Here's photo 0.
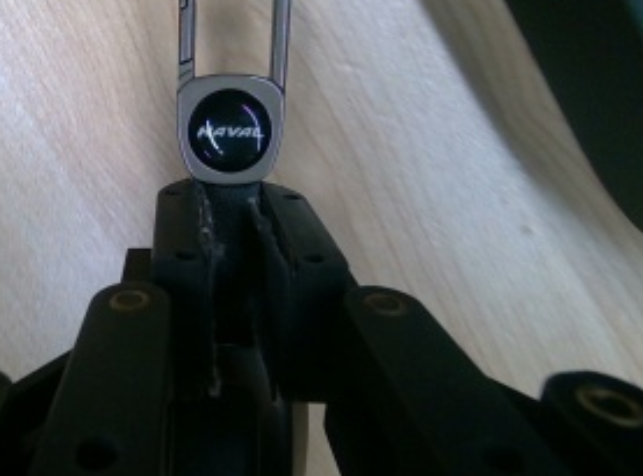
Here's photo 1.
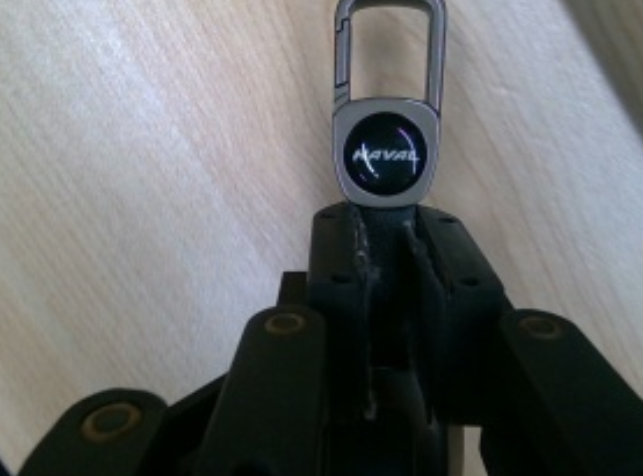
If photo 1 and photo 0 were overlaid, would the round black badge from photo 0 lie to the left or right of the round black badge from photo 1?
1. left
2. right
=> 1
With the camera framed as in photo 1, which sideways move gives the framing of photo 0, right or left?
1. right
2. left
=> 1
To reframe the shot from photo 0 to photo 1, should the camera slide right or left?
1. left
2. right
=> 1
